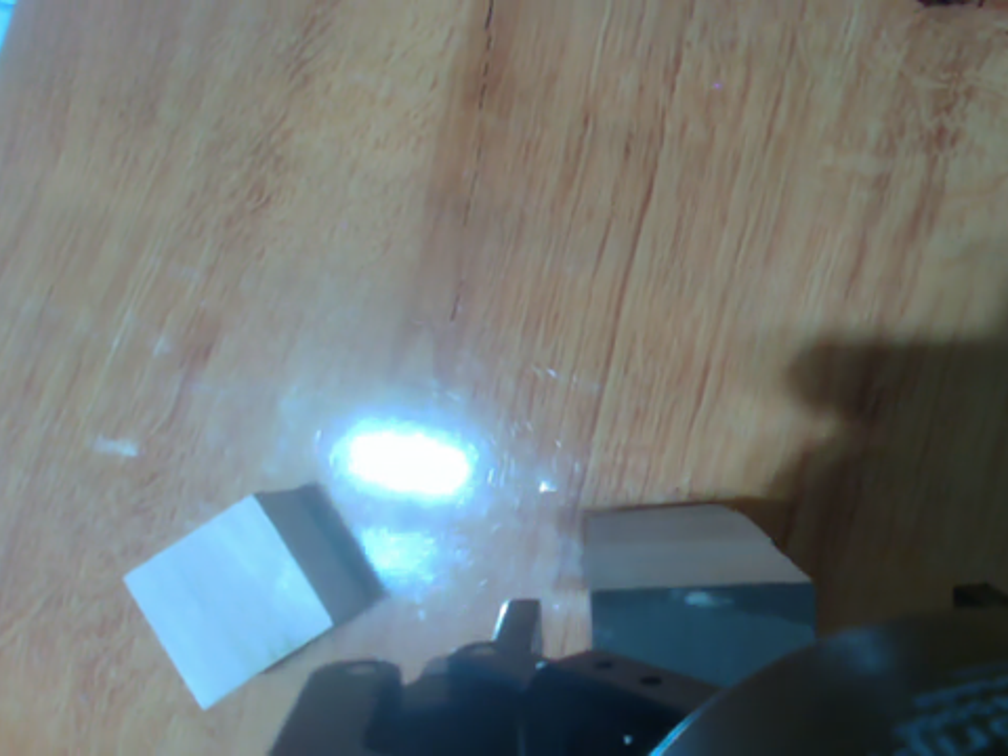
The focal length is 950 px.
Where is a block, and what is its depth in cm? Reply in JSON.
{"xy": [265, 578], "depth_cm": 30.4}
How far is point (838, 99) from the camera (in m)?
0.360
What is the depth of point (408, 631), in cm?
35.1
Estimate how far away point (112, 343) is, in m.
0.356
